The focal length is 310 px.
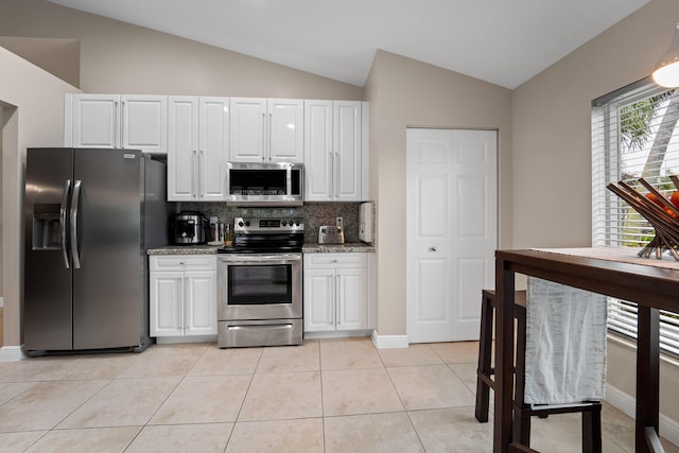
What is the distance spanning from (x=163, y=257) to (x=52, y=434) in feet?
4.87

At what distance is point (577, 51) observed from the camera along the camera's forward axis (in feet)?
7.55

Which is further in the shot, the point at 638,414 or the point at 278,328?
the point at 278,328

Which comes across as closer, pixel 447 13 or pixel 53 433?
pixel 53 433

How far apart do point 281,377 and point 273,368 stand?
6.7 inches

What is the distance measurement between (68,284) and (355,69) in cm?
336

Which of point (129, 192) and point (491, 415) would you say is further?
point (129, 192)

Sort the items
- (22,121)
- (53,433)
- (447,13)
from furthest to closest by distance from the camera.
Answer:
(22,121) → (447,13) → (53,433)

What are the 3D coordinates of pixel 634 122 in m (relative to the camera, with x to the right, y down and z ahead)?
(1.88, -0.66, 1.99)

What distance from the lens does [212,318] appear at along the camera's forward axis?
118 inches

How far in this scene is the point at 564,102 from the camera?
2.43m

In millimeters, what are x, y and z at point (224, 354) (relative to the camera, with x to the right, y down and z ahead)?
(-1032, 1151, 2809)

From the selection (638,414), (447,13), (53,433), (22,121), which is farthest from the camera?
(22,121)

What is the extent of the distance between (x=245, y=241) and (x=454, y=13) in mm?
2699

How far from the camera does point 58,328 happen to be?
2684mm

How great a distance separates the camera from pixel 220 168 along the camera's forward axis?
3.26 meters

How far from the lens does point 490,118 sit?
3.05m

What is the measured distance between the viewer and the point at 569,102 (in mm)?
2387

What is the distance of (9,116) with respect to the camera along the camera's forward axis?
105 inches

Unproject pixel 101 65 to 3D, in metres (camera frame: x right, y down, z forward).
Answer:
(-2.57, -1.74, 3.38)

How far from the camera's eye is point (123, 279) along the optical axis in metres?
2.77

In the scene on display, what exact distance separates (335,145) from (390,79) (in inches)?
32.8

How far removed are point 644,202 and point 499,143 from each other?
2.19 m
